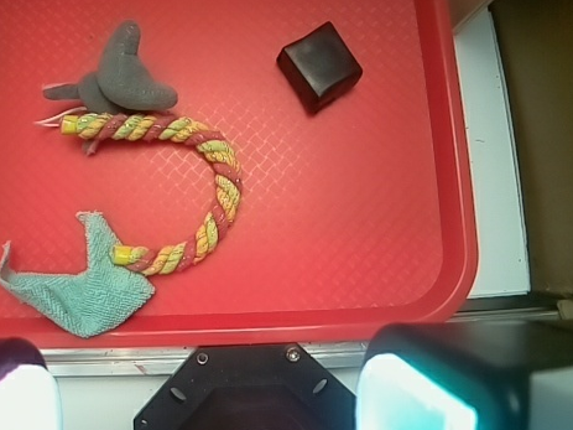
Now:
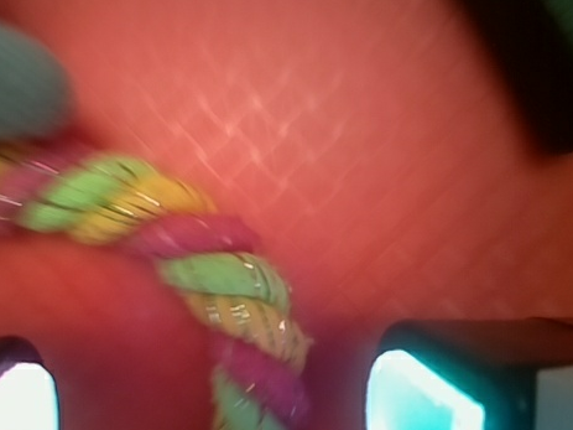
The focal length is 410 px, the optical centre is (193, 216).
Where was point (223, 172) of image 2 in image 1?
[214, 123]
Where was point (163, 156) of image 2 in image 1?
[196, 119]
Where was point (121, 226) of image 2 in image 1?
[188, 133]
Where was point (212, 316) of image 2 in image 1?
[214, 158]
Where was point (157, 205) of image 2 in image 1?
[197, 128]
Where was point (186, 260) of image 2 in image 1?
[206, 142]
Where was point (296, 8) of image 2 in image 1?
[233, 75]
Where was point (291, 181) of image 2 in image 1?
[234, 125]
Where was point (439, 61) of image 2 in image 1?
[276, 88]
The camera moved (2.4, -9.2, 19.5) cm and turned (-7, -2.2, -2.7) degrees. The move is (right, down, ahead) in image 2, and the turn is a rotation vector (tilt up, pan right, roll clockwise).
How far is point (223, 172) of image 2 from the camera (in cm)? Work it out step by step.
Match in image 1: (214, 123)
Lens distortion: small
Without the rotation = (214, 123) rotated by (7, 2.2, 2.7) degrees = (237, 70)
Disparity in y = 70 − 172 = -102 px
Pixels from centre = 70 − 216 = -146 px
Depth = (focal length × move down − pixels from centre × move ahead) / disparity = (410 × (-9.2) − (-146) × 19.5) / (-102) = (-3772 − (-2847)) / (-102) = -925 / (-102) = 9.1 cm
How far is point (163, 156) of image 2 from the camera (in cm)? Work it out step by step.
Match in image 1: (196, 119)
Lens distortion: small
Without the rotation = (196, 119) rotated by (7, 2.2, 2.7) degrees = (218, 65)
Disparity in y = 65 − 156 = -91 px
Pixels from centre = 65 − 216 = -151 px
Depth = (focal length × move down − pixels from centre × move ahead) / disparity = (410 × (-9.2) − (-151) × 19.5) / (-91) = (-3772 − (-2944.5)) / (-91) = -827.5 / (-91) = 9.1 cm
